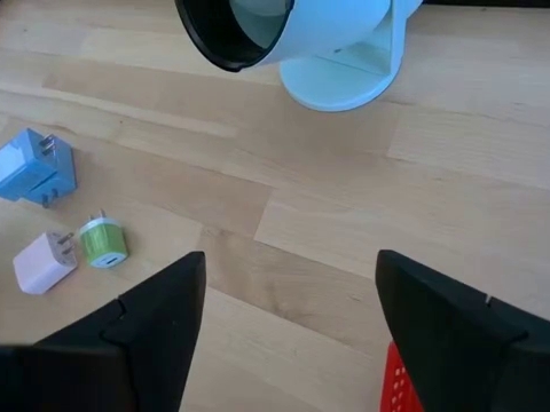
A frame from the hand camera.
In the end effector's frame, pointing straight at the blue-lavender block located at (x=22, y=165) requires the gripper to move down.
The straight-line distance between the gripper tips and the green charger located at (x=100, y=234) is 0.255 m.
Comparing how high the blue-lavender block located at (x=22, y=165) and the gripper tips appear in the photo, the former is higher.
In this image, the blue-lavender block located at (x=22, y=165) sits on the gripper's left.
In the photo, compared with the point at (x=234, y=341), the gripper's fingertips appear higher.
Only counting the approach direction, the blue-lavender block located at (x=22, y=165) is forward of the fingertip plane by 0.230 m.
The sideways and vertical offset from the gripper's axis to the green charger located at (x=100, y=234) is 0.149 m left and 0.079 m down.
